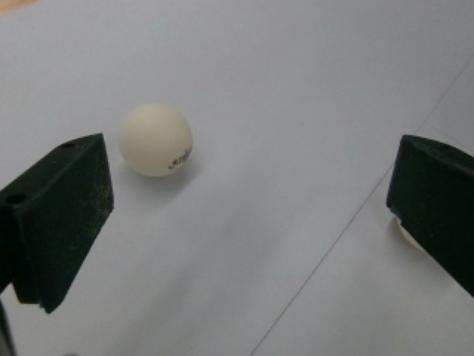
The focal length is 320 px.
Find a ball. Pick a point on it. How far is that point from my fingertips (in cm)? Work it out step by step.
Where the fingertips would meet: pixel (243, 164), depth ≈ 10.8 cm
Ball: pixel (156, 135), depth ≈ 16.2 cm
Forward = object depth - fingertip depth = 16.2 - 10.8 = 5.4 cm
Right of the fingertips ≈ -4.1 cm
Down from the fingertips ≈ -1.7 cm
Distance = sqrt(forward^2 + right^2 + down^2) = sqrt(5.4^2 + (-4.1)^2 + (-1.7)^2) = 7.0 cm
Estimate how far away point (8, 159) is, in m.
0.185
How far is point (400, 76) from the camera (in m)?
0.256
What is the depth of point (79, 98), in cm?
21.4
